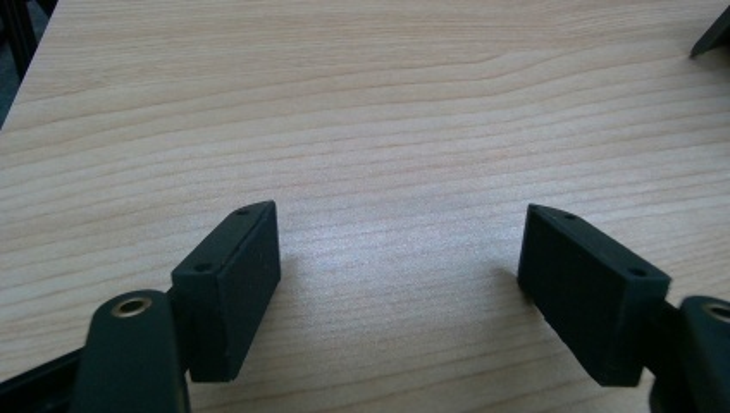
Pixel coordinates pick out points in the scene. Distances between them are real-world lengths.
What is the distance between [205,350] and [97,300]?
0.201ft

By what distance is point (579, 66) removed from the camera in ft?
0.50

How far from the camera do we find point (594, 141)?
134mm

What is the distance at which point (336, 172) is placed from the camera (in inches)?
5.02

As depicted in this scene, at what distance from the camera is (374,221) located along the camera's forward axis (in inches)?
4.69

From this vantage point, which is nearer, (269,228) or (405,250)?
(269,228)

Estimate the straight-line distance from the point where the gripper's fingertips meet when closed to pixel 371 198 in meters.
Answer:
0.02

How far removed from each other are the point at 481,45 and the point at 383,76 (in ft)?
0.15

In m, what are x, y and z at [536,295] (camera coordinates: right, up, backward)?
(0.042, -0.022, -0.092)

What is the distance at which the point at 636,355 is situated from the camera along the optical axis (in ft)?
0.21

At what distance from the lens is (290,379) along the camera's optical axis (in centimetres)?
9.6

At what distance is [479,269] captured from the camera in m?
0.11

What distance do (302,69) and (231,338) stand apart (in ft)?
0.38

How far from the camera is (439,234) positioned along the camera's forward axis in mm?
117

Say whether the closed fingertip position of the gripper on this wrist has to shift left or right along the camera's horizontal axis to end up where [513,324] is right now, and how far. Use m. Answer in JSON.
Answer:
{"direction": "right", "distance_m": 0.032}

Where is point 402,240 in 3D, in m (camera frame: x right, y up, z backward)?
(0.011, -0.010, -0.116)

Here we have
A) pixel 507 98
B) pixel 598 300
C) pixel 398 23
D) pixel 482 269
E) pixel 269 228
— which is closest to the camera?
pixel 598 300

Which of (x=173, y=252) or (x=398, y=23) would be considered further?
(x=398, y=23)

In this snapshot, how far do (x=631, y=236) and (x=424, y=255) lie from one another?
0.07 meters

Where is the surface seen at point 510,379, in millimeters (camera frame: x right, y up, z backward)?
(38, -45, -97)

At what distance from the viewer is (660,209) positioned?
0.12 metres

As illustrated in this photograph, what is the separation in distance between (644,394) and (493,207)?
0.199 ft

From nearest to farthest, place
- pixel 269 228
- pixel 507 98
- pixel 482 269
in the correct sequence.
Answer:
1. pixel 269 228
2. pixel 482 269
3. pixel 507 98

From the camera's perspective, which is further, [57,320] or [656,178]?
[656,178]

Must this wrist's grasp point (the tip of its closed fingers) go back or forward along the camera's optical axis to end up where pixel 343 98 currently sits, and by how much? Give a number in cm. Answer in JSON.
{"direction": "forward", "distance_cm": 3.0}

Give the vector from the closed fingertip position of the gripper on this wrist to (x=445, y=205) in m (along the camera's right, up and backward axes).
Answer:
(0.016, 0.008, -0.008)

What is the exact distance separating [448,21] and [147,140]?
5.24 inches
